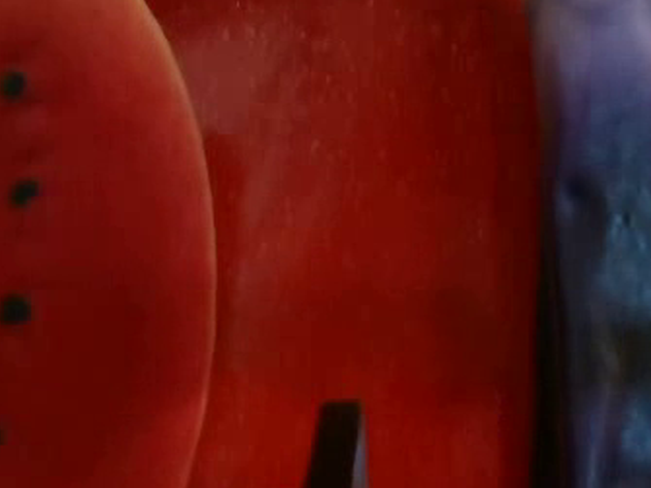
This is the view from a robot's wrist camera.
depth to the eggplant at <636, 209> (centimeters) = 18.8
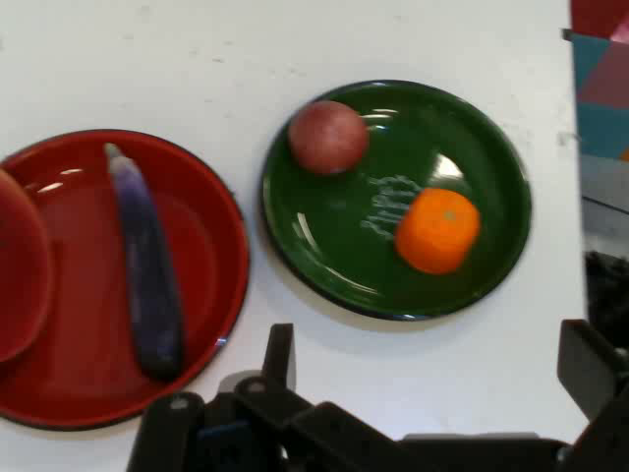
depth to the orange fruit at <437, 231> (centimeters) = 45.1
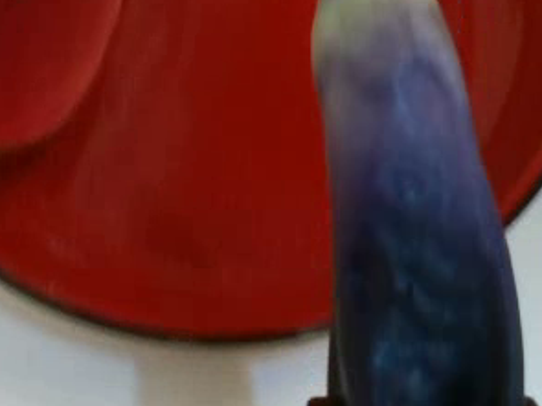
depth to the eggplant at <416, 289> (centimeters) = 15.4
